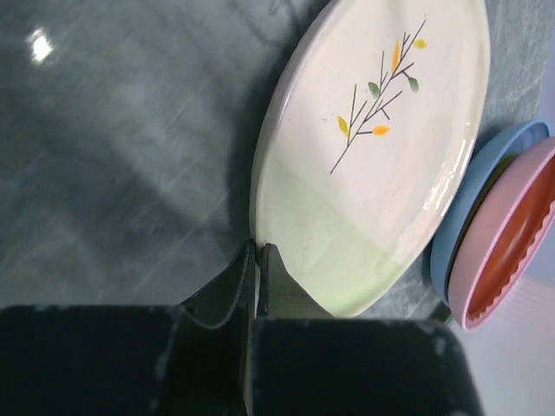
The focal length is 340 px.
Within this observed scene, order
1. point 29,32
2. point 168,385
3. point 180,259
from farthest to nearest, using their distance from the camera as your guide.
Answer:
point 180,259
point 29,32
point 168,385

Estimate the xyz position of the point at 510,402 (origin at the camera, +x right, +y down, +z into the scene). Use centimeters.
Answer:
(22.3, 18.3, 32.0)

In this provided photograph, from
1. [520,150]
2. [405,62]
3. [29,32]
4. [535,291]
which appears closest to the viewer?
[29,32]

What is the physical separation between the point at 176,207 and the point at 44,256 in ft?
0.157

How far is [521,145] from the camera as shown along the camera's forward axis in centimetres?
29.9

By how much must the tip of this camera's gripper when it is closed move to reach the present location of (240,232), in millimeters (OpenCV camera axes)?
(-11, -7, 16)

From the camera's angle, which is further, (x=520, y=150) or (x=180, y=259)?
(x=520, y=150)

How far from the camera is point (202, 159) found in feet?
0.449

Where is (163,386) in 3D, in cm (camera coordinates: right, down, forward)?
(-1.1, 1.8, 3.4)

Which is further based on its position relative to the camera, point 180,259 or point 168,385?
point 180,259

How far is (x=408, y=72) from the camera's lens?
0.614 feet

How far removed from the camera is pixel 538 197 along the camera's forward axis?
13.85 inches

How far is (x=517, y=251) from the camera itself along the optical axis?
0.374 m

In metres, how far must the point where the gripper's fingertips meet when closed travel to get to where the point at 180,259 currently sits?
0.036

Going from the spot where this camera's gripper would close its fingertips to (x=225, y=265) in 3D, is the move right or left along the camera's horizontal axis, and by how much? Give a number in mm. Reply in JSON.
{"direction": "left", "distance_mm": 19}

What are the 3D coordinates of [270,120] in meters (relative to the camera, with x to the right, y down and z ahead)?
(-0.003, -0.037, 0.140)

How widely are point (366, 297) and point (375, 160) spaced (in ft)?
0.341

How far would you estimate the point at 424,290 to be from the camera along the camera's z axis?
36.3 cm

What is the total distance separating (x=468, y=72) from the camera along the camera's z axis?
0.222m

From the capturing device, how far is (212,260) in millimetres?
161

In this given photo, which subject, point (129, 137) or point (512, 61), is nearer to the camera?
point (129, 137)

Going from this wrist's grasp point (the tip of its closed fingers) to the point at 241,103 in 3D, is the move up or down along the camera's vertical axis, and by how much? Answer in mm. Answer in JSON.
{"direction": "up", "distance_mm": 61}

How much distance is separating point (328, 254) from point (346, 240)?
0.017 m

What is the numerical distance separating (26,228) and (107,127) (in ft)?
0.134

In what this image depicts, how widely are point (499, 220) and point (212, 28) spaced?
0.234 m

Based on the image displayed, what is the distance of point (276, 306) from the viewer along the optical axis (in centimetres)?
8.0

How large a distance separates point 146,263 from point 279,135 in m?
0.077
